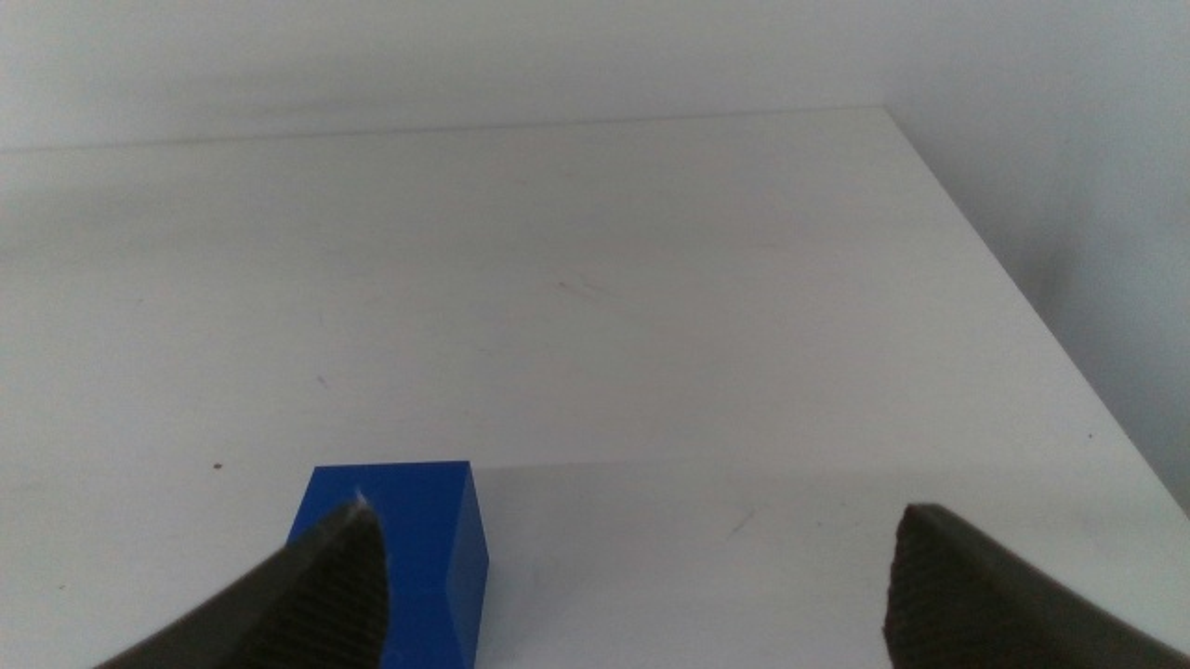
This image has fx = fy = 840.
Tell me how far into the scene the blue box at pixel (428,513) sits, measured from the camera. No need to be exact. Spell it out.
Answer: twenty-six centimetres
